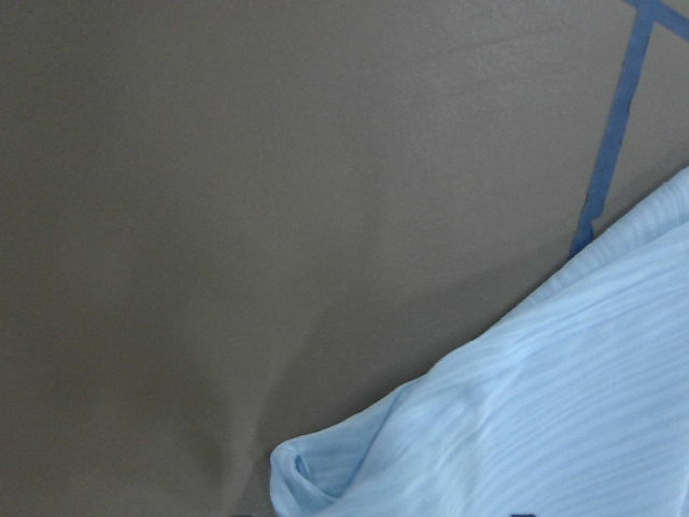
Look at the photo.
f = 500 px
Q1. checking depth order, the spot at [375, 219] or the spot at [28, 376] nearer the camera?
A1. The spot at [28, 376]

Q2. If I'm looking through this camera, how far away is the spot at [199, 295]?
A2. About 16.3 centimetres

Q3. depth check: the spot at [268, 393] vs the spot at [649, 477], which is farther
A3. The spot at [649, 477]

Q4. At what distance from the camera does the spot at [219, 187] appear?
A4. About 16.5 centimetres

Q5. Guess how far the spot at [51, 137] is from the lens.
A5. About 15.3 centimetres

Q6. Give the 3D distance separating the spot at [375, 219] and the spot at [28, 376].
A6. About 12.0 centimetres

